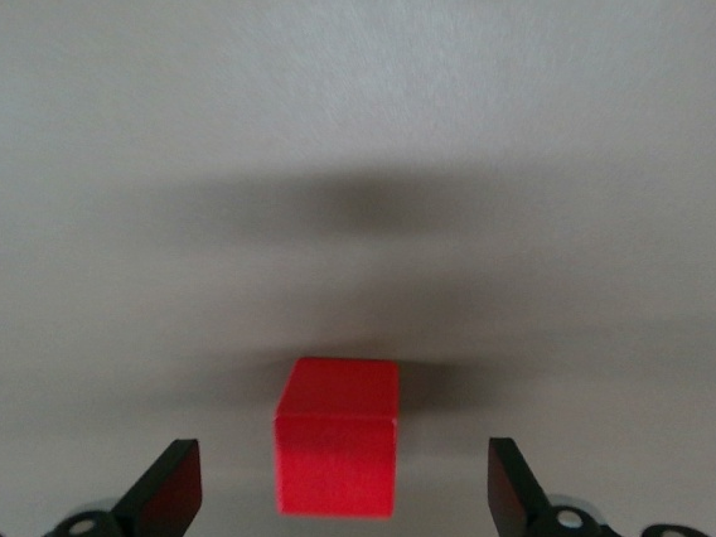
Range to the surface at (443, 473) in metres? No need to be exact. Reply in plain English. Depth: 0.25 meters.
Can you estimate how far the surface at (581, 419) is from the surface at (662, 280) in metres? No need to be exact. Reply in plain English. Approximately 0.08 meters.
How far does the camera sit from the surface at (306, 351) in metres? No need to be exact. Reply in plain English. Maybe 0.24 meters.
Could you estimate how far the surface at (662, 280) is from the camera in metres? No need to be exact. Reply in plain English. Maybe 0.22 meters.
